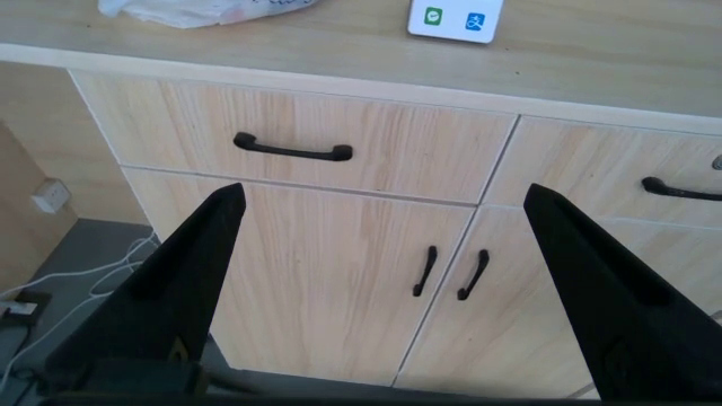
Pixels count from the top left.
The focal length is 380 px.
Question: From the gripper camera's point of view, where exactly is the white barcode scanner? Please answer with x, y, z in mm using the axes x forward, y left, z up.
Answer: (403, -107, 203)

